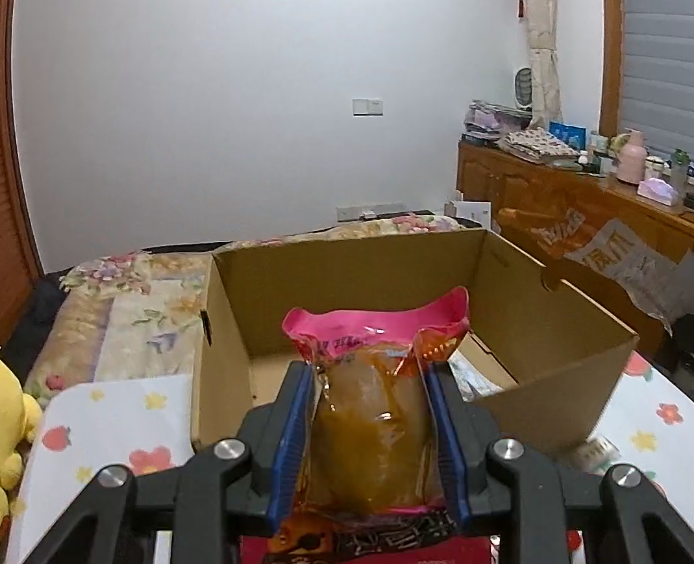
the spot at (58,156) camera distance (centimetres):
157.1
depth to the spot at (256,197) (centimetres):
203.6
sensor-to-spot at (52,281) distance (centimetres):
96.8
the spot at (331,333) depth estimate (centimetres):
12.8
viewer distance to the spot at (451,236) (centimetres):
42.3
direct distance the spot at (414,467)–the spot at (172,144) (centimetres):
202.8
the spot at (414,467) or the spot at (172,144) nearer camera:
spot at (414,467)
